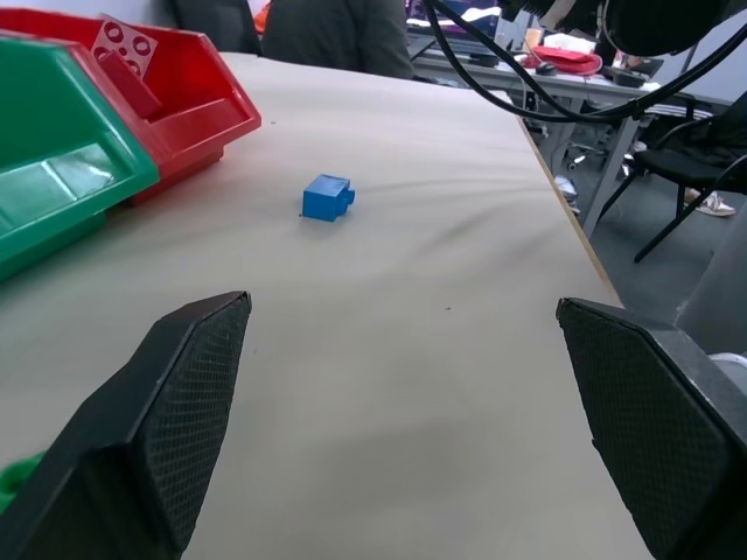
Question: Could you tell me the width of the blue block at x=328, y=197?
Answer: about 3.0 centimetres

